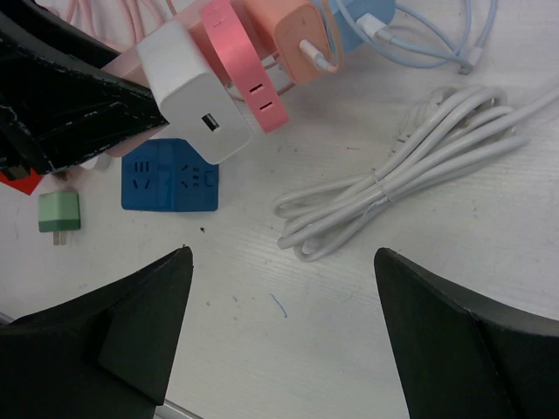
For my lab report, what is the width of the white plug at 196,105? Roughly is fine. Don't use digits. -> three centimetres
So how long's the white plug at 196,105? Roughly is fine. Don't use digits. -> eight centimetres
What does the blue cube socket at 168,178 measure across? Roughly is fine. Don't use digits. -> six centimetres
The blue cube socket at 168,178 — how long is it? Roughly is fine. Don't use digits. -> eight centimetres
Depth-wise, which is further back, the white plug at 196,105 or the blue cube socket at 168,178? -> the blue cube socket
